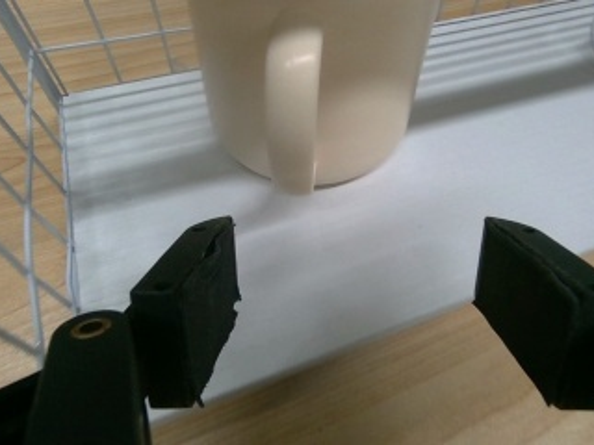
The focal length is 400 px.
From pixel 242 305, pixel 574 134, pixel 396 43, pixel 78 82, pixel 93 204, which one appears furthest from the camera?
pixel 78 82

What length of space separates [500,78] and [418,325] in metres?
0.139

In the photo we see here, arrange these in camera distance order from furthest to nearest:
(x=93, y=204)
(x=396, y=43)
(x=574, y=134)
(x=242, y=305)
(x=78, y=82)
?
(x=78, y=82) > (x=574, y=134) > (x=93, y=204) > (x=242, y=305) > (x=396, y=43)

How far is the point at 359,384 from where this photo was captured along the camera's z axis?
13.9cm

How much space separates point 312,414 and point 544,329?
0.280 ft

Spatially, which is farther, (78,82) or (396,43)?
(78,82)

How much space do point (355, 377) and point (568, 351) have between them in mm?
84

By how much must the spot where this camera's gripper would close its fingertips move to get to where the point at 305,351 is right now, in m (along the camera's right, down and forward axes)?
(-0.013, 0.035, 0.019)

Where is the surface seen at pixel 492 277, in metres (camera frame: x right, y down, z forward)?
(0.046, 0.013, 0.092)

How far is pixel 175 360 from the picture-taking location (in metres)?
0.072

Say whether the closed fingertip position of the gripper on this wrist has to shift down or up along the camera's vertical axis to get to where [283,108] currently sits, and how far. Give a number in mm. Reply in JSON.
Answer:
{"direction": "up", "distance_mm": 35}

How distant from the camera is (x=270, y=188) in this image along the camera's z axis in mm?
166

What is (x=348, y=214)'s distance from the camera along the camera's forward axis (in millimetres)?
159

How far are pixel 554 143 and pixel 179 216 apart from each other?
0.556 ft

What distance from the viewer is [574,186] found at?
0.549 feet

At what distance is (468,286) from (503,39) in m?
0.160

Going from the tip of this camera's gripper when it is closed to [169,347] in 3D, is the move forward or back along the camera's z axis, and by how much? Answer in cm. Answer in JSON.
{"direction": "back", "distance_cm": 4.1}

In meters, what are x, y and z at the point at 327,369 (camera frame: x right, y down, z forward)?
(0.011, 0.052, 0.142)

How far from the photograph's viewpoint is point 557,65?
210 mm

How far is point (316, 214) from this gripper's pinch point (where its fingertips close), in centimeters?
4.8

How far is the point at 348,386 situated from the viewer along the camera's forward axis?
5.46 inches

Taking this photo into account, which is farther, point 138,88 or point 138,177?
point 138,88

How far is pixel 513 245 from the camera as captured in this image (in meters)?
0.085

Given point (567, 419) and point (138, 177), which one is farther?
point (138, 177)

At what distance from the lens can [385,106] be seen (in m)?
0.138

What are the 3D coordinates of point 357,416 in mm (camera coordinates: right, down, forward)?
(20, 65, 134)

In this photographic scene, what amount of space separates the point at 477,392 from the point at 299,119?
11.3 cm
